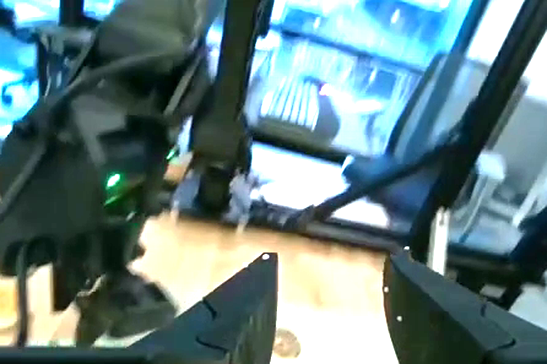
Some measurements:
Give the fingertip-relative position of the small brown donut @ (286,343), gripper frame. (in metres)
Travel 0.022 m left, 0.248 m down and 0.272 m forward.

